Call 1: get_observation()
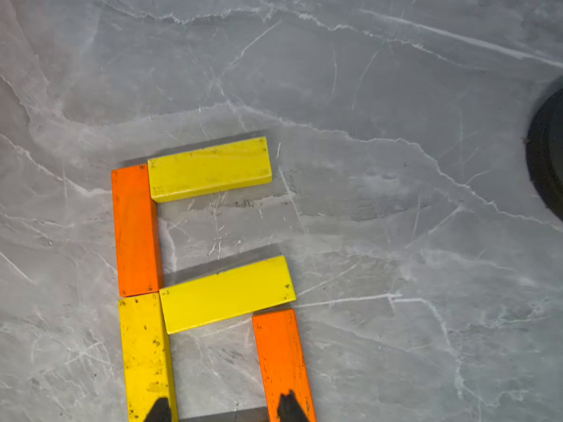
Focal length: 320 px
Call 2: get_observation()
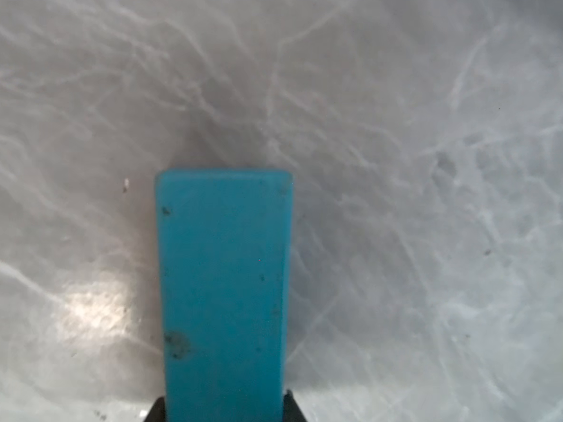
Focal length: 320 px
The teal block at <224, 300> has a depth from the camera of 70 millimeters.
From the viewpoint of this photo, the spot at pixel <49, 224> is 74 millimeters away.
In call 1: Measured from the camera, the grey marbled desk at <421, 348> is 226 millimeters away.
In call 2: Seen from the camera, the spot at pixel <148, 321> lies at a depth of 86 millimeters.
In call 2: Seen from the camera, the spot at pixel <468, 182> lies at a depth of 97 millimeters.
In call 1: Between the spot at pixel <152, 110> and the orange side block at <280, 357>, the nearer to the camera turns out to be the orange side block at <280, 357>.
